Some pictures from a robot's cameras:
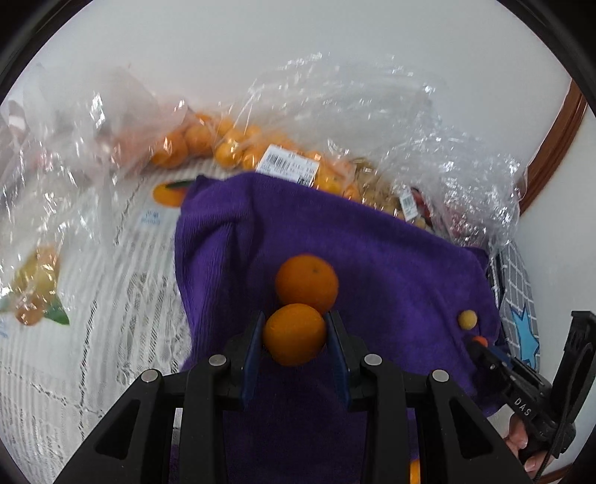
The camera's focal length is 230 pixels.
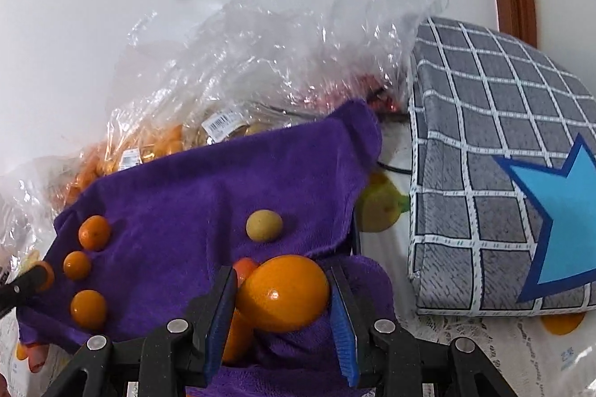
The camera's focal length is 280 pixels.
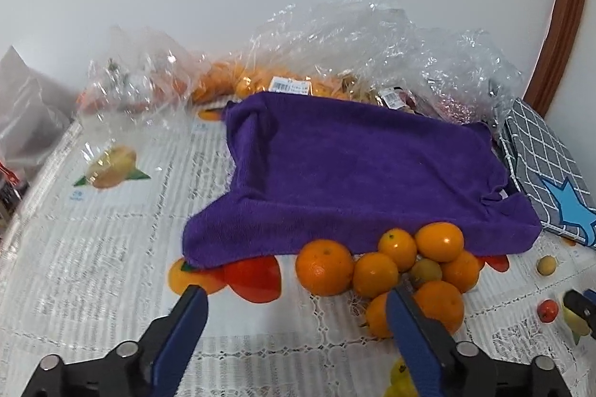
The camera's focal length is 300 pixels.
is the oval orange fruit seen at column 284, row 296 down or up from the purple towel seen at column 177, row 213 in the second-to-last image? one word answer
Down.
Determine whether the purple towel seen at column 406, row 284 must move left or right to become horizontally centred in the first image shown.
Left.
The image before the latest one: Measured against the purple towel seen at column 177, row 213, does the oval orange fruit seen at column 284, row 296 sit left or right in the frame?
Right.
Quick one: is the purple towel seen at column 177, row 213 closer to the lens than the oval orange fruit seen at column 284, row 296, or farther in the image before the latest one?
Farther.
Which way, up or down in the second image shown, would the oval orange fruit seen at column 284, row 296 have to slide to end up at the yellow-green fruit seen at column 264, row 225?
Up.
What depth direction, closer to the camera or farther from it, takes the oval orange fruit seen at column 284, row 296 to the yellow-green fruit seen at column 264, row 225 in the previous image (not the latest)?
Farther.
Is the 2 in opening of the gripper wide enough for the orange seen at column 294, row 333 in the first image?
Yep.
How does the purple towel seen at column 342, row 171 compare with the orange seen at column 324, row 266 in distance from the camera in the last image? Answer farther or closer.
Farther.
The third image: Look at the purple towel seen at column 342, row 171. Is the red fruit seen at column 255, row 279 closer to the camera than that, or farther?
Closer.
